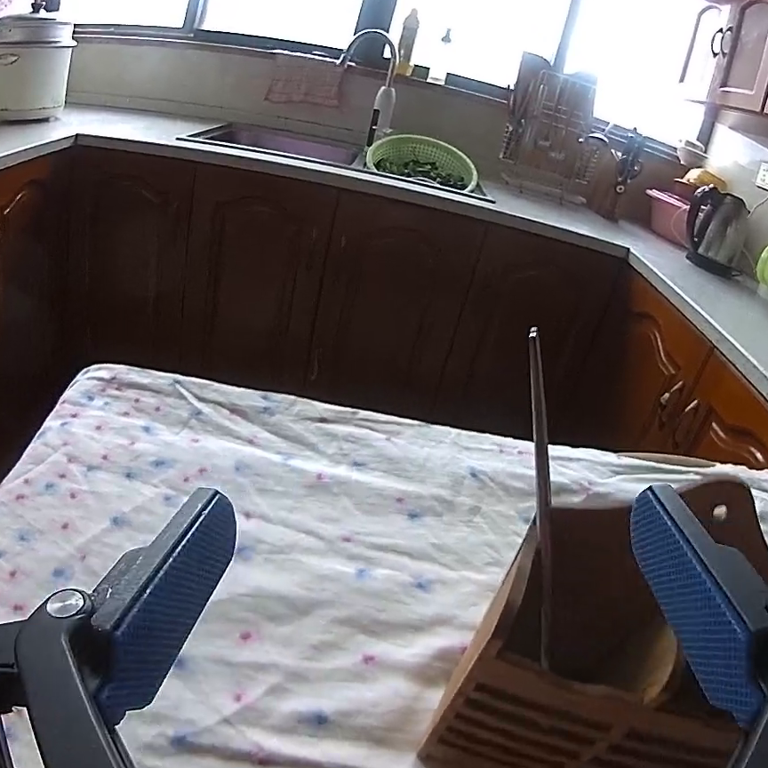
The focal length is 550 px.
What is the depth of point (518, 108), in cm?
150.1
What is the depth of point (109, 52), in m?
1.50
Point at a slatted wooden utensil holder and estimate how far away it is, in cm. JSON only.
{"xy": [570, 734], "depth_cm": 18.3}
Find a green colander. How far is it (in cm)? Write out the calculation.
Location: (392, 152)
Opposite edges: (369, 147), (476, 170)
Span in the image = √((476 − 369)² + (170 − 147)²) = 109 px
Actual span ≈ 30.6 cm
Depth = focal length × actual span / span in the image = 550 × 30.6 / 109 = 154.4 cm
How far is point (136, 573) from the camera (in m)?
0.08
